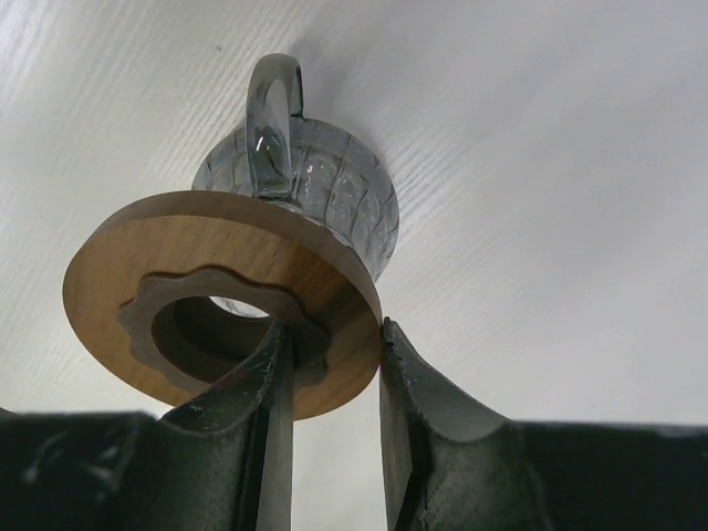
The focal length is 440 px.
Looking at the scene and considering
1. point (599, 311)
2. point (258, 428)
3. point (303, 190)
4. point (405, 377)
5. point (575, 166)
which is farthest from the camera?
point (599, 311)

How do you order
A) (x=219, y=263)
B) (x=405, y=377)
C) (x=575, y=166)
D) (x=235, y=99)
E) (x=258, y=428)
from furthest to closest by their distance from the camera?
(x=575, y=166) > (x=235, y=99) > (x=219, y=263) > (x=405, y=377) > (x=258, y=428)

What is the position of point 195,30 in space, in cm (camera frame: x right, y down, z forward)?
(-7.4, -11.1, 19.9)

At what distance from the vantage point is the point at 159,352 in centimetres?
13.9

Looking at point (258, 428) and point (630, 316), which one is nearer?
point (258, 428)

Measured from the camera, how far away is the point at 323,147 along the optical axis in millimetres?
202

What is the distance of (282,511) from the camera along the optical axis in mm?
84

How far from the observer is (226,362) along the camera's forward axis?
0.507ft

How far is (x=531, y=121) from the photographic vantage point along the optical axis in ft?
0.733

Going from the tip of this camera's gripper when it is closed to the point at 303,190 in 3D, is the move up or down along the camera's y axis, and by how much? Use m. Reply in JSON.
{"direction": "up", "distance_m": 0.053}

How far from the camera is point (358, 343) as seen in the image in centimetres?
13.2

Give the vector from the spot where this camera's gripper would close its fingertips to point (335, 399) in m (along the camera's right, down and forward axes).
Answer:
(-0.003, 0.025, 0.001)

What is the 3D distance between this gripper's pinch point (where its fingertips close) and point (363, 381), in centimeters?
1.9

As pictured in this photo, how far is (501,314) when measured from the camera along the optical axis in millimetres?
287

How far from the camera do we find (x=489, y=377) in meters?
0.316

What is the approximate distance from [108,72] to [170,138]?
0.040 meters

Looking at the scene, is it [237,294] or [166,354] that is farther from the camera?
[166,354]

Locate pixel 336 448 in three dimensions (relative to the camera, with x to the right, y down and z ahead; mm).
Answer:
(-14, 147, 353)

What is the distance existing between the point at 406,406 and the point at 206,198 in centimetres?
7.2

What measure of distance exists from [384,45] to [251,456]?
0.199 m

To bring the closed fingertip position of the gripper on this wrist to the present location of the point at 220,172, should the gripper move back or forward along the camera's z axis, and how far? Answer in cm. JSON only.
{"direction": "forward", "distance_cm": 5.6}

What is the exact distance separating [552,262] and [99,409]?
340 millimetres

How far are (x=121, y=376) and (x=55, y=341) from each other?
186 mm

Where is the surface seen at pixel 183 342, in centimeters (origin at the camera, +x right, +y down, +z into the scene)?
(-5.8, 2.5, 14.7)

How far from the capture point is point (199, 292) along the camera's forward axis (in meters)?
0.121

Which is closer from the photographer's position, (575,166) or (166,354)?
(166,354)

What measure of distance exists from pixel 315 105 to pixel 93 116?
4.46 inches
